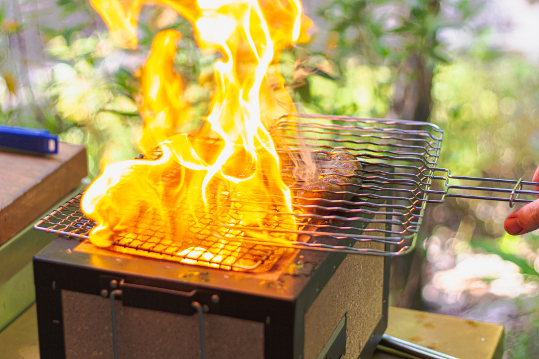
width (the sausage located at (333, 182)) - 3.4 centimetres
